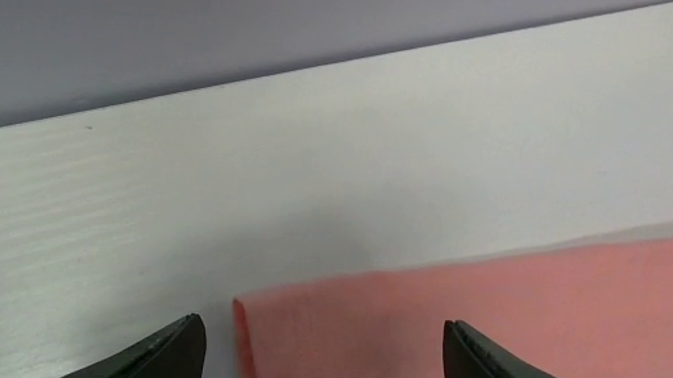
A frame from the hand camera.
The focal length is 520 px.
Input: how far away is the pink cloth at (652, 325) from the camera in this shot
Use centimetres. Format: JSON
Output: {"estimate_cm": 24.6}
Input: To center the gripper on the pink cloth at (652, 325), go left or right? Format: JSON
Output: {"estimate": "right"}
